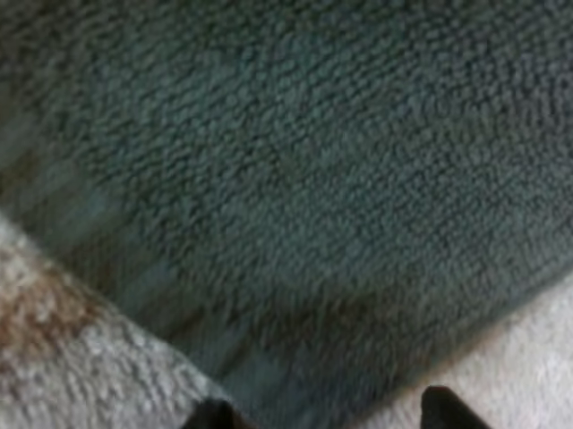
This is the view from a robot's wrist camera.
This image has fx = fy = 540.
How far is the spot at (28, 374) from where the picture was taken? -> About 4.6 inches from the camera.
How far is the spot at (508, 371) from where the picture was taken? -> About 6.5 inches from the camera.
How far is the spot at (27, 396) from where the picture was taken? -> About 4.7 inches from the camera.
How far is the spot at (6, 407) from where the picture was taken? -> About 4.7 inches from the camera.
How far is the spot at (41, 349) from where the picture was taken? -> About 4.2 inches from the camera.
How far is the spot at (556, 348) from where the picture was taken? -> About 6.7 inches from the camera.
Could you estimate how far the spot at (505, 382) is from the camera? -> It's roughly 6.6 inches from the lens.
